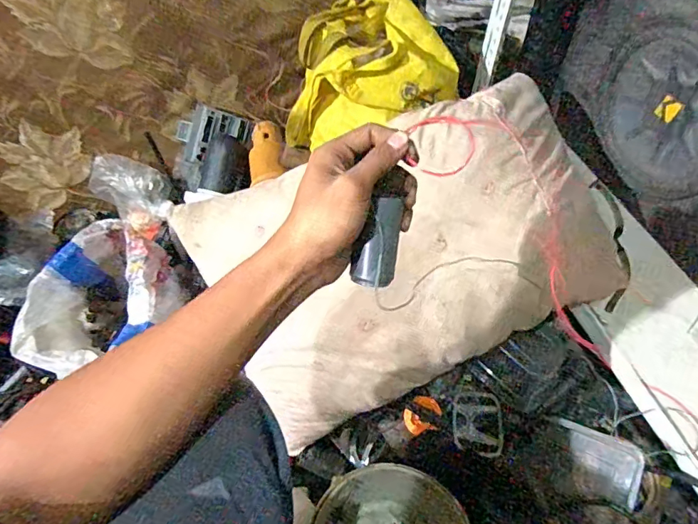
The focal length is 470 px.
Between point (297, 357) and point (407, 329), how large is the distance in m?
0.154

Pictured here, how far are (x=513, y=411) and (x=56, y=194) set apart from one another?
87.7 cm

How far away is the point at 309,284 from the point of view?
1.153ft

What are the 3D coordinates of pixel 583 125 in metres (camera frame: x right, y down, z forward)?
(0.412, -0.239, 0.828)

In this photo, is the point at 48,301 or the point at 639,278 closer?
the point at 48,301

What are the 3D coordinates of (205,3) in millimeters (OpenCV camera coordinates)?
(-239, -429, 785)

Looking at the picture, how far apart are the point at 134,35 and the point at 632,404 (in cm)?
94.9

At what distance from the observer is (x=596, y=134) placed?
2.660ft

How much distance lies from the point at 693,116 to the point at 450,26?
474 millimetres

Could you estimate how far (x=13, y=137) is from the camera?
0.790 m

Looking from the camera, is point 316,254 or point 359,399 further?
point 359,399

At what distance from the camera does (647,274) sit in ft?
2.451

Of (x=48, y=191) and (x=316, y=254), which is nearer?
(x=316, y=254)

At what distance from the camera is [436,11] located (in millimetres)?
933

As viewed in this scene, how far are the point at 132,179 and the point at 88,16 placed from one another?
25.7 centimetres

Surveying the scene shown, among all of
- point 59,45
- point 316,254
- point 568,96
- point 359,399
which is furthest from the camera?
point 568,96

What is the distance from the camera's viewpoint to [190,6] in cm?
78.4

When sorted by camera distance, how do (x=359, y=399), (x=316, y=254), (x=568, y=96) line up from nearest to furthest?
(x=316, y=254), (x=359, y=399), (x=568, y=96)

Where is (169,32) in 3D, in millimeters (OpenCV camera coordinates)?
(-304, -389, 799)

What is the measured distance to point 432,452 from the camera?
705 millimetres

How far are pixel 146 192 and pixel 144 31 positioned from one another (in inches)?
10.50

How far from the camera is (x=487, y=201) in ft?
1.960

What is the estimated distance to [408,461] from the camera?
701 millimetres
